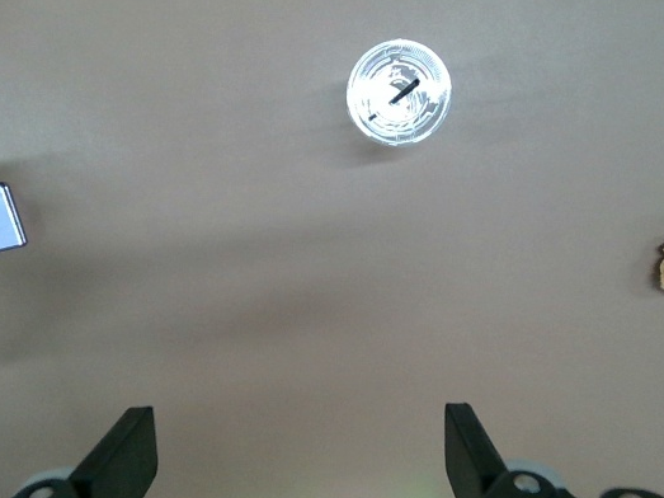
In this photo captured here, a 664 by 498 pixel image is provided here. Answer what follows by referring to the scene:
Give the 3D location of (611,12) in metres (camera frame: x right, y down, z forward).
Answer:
(0.325, -0.276, 0.557)

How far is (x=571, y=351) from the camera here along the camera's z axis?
647mm

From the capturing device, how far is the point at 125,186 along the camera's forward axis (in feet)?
2.08

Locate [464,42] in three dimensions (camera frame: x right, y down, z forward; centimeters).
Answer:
(15.7, -24.5, 57.3)

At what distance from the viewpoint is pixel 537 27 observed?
22.25 inches

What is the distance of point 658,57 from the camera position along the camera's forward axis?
0.56 meters

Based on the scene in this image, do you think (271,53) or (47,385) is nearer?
(271,53)

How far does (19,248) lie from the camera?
657 millimetres

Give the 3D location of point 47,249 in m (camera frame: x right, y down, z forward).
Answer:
(-0.382, 0.001, 0.656)

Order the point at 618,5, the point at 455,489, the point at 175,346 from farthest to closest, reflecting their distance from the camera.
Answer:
1. the point at 175,346
2. the point at 618,5
3. the point at 455,489

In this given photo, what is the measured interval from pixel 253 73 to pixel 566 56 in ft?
1.23

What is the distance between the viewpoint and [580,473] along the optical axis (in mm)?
684

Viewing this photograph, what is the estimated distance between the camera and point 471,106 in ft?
1.93

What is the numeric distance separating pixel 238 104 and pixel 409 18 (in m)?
0.23

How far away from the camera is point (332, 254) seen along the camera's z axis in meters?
0.64

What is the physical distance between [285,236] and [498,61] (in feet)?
1.11

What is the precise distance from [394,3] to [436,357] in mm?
449

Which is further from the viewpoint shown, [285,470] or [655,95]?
[285,470]

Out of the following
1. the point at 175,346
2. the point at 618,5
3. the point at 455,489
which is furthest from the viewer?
the point at 175,346

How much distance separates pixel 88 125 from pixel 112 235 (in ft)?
0.47

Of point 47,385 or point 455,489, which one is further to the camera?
point 47,385

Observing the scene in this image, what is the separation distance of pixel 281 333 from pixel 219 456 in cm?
21.2

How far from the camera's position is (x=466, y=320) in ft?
2.12
